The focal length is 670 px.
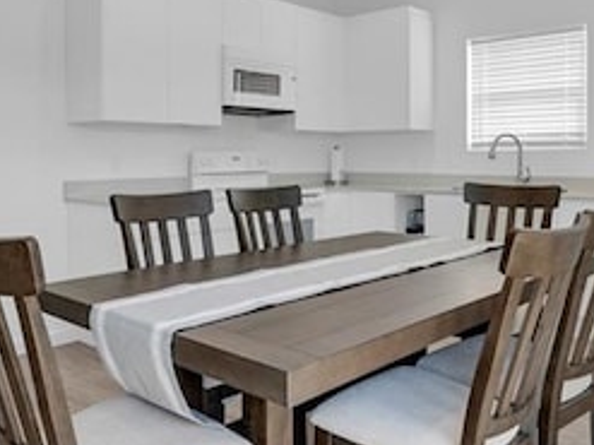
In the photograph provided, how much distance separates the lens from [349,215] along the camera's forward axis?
4.88 metres

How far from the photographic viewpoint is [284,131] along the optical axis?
5212 millimetres

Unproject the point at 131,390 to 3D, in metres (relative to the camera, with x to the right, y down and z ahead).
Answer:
(-0.41, 0.40, 1.69)

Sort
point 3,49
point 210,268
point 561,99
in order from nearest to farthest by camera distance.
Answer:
point 210,268 → point 3,49 → point 561,99

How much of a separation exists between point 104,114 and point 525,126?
9.30 ft

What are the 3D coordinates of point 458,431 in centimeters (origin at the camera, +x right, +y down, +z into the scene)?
(37, 47, 162)

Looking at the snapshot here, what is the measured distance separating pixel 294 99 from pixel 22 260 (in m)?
3.79

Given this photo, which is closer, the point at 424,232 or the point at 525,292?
the point at 525,292

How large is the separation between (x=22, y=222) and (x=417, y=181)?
9.47 feet

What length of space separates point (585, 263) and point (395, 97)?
332 cm

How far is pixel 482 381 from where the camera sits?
1476 mm

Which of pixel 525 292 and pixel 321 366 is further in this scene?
pixel 525 292

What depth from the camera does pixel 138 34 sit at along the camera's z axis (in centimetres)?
373

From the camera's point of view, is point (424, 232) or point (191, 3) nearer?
point (191, 3)

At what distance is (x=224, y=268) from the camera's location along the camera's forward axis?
7.41ft

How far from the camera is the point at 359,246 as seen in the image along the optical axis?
8.89 feet

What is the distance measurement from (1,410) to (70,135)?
263 cm

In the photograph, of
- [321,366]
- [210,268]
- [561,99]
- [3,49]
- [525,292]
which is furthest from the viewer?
[561,99]

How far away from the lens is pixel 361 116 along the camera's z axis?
514 centimetres

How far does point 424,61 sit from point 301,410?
345 centimetres

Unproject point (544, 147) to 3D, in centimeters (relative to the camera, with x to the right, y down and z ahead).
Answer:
(167, -53, 457)

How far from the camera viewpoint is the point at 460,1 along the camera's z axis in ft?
16.0

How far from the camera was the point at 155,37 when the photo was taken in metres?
3.82
